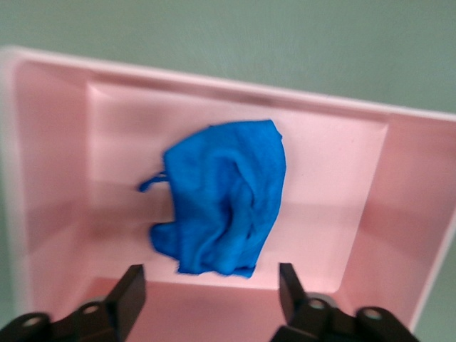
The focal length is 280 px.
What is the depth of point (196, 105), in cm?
26.4
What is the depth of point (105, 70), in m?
0.184
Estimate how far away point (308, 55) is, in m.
0.257
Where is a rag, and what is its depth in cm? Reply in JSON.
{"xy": [224, 197], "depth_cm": 26.7}
